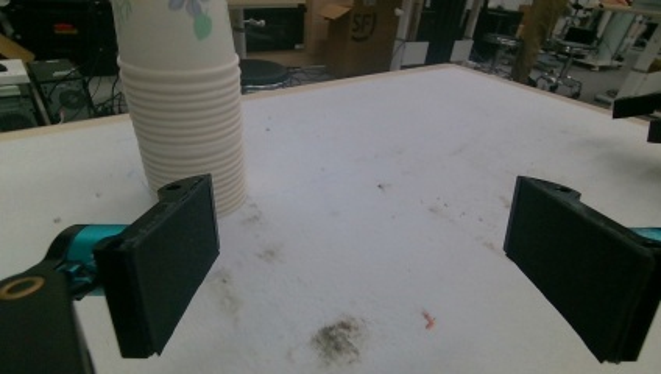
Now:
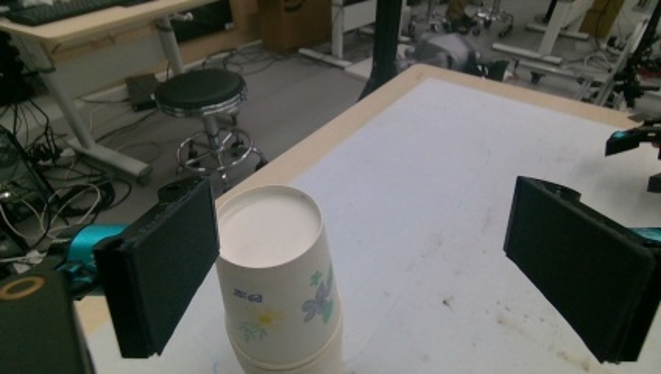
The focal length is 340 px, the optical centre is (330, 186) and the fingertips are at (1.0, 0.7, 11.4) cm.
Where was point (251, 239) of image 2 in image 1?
out of view
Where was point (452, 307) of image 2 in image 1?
[386, 191]
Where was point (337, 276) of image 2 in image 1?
[280, 149]
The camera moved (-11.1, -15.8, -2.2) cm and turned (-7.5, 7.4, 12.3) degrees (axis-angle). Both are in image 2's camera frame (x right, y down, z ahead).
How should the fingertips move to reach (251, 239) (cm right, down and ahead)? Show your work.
In image 1: out of view, so can't triangulate
Depth ~ 15.6 cm
Right of the camera = (x - centre x) * depth / focal length = (251 - 330) * 15.6 / 340 = -3.6 cm
Down from the camera = (y - centre y) * depth / focal length = (239 - 186) * 15.6 / 340 = 2.4 cm
From the fingertips = (right, down, depth) - fingertips = (-3.6, 2.4, 15.6) - (1.0, 0.7, 11.4) = (-4.6, 1.7, 4.2) cm
Between the fingers? no
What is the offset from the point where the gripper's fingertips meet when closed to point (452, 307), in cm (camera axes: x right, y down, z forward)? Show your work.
In image 1: (386, 191)
Lens distortion: small
Corrected for the turn = (386, 191) rotated by (7.5, -7.4, -12.3) degrees = (337, 139)
Shift in y = 139 - 307 = -168 px
Pixels from centre = 139 - 186 = -47 px
Depth = (focal length * move down - pixels from centre * move ahead) / shift = (340 * (-15.8) - (-47) * (-2.2)) / (-168) = (-5372 - 103.4) / (-168) = -5475.4 / (-168) = 32.6 cm
Right of the camera = (x - centre x) * depth / focal length = (452 - 330) * 32.6 / 340 = 11.7 cm
Down from the camera = (y - centre y) * depth / focal length = (307 - 186) * 32.6 / 340 = 11.6 cm
From the fingertips = (right, down, depth) - fingertips = (11.7, 11.6, 32.6) - (1.0, 0.7, 11.4) = (10.7, 10.9, 21.2) cm
Between the fingers? no
